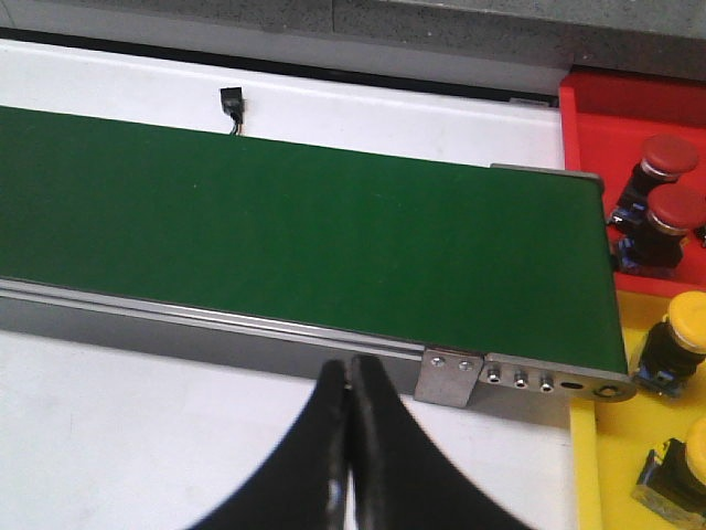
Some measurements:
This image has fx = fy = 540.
Determine whether the spot at pixel [559, 362] is positioned farther from the camera than the spot at pixel [660, 229].

No

Determine whether the spot at pixel [296, 214] is positioned farther from the camera than the spot at pixel [621, 137].

No

Determine whether the spot at pixel [674, 62] is positioned farther from the camera than the spot at pixel [434, 454].

Yes

How far into the scene is the spot at pixel [522, 17], counting from the camera? Reply in plain English.

The spot at pixel [522, 17] is at a depth of 45.8 centimetres.

From the spot at pixel [434, 454], how far is the spot at pixel [660, 229]? Reply in plain English.

Going straight from the spot at pixel [434, 454] to the spot at pixel [660, 229] covers 34.5 centimetres.

